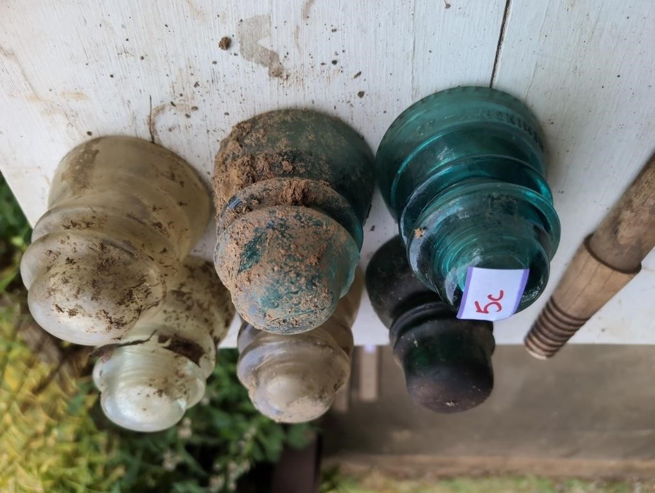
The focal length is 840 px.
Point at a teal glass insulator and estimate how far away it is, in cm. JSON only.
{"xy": [469, 191], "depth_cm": 30.5}
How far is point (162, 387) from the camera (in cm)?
35.9
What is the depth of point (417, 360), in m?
0.354
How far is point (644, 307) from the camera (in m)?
0.444
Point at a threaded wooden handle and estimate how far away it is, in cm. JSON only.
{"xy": [575, 302], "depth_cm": 40.3}
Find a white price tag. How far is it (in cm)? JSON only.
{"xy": [492, 293], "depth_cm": 30.4}
